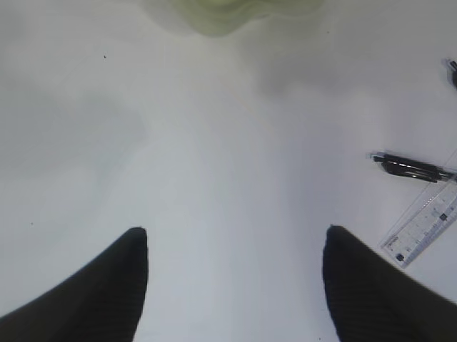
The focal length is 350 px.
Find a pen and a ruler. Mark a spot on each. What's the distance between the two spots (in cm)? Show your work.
Pen: pixel (400, 167), depth: about 30.1 cm
Ruler: pixel (437, 215), depth: about 30.6 cm
Difference in the image plane: about 5.4 cm
Depth difference = 30.6 - 30.1 = 0.5 cm
Distance = sqrt(difference in the image plane^2 + depth difference^2) = sqrt(5.4^2 + 0.5^2) = 5.4 cm
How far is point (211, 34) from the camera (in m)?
0.305
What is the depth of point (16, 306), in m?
0.309
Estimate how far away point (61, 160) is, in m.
0.308
